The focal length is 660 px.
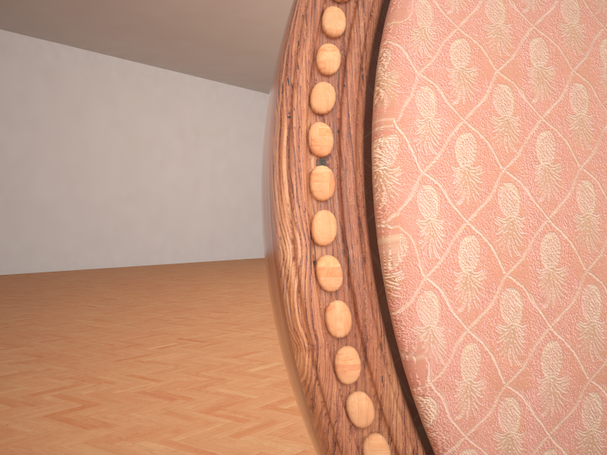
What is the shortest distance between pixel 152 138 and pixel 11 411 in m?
11.0

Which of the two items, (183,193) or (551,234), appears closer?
(551,234)

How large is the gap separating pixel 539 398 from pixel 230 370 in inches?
128

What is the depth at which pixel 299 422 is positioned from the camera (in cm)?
248

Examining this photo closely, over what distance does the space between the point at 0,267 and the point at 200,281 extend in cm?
384

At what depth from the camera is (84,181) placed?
467 inches

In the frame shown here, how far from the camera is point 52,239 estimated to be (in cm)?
1133

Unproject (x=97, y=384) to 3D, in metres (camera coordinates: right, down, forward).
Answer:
(-0.96, 0.73, 3.07)

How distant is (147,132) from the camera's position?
13081 millimetres

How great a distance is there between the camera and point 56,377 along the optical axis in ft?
10.5

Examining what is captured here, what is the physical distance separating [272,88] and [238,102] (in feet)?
50.5

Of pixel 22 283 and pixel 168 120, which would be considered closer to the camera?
pixel 22 283

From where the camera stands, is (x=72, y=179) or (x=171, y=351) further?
(x=72, y=179)

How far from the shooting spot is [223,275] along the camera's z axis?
33.6ft

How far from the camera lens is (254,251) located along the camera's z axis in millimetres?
15719

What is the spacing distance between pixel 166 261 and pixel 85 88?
377 cm

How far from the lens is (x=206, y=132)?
14.4 metres

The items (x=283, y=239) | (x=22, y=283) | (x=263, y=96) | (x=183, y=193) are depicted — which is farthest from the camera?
(x=263, y=96)

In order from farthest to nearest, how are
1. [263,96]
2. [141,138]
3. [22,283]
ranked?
[263,96] → [141,138] → [22,283]

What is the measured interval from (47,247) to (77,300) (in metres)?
5.03

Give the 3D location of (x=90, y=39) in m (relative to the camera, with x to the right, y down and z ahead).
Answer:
(-3.67, -3.24, 11.24)

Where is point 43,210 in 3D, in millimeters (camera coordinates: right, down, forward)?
(-4464, -288, 11177)

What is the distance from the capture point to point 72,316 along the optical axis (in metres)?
5.43
